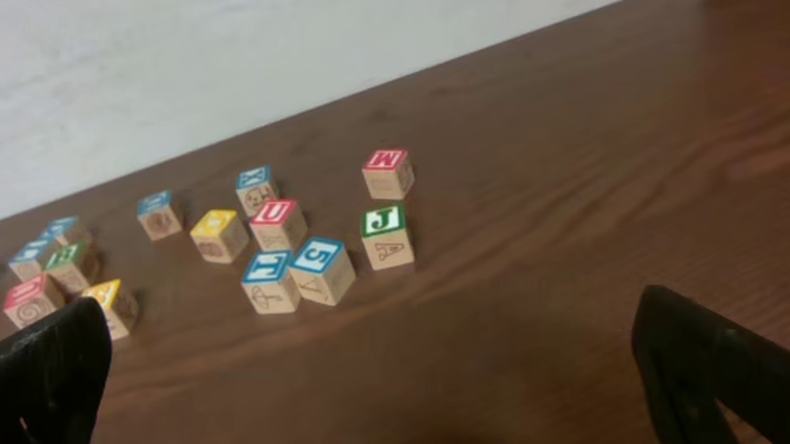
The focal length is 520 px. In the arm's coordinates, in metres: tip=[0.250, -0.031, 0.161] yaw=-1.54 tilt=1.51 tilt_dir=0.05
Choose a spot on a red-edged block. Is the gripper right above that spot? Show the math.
Red-edged block: at (279, 222)
Where the gripper would land: below the picture
Offset right in the picture ≈ -0.106 m
Offset up in the picture ≈ 0.253 m
Picture right, in the arm's axes = (cos(yaw), sin(yaw)) = (cos(-1.54), sin(-1.54)) = (0.031, -1.000)
Picture up, in the arm's axes = (-sin(yaw), cos(yaw)) = (1.000, 0.031)
Move = offset right × picture right + offset up × picture up = -0.106 × (0.031, -1.000) + 0.253 × (1.000, 0.031) = (0.250, 0.114) m
Goal = tip + move = (0.250, -0.031) + (0.250, 0.114) = (0.500, 0.083) m
Distance to move = √(0.250² + 0.114²) = 0.275 m
Lined up (within 0.02 m)? 0.275 ≥ 0.02, so no
